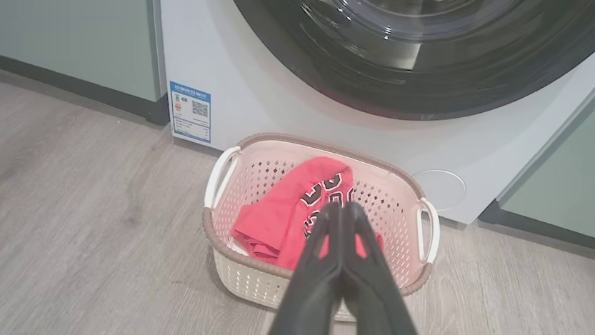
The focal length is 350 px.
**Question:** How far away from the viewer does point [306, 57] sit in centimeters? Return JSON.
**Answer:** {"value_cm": 48.1}

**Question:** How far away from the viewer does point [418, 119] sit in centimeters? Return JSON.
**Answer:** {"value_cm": 48.7}

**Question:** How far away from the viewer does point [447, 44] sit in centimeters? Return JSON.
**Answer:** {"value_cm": 44.0}

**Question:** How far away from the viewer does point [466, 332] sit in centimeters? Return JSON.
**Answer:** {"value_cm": 53.2}

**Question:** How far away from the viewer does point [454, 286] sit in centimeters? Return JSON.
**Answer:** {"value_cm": 59.7}

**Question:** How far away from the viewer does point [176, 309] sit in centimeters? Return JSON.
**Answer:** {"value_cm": 50.2}

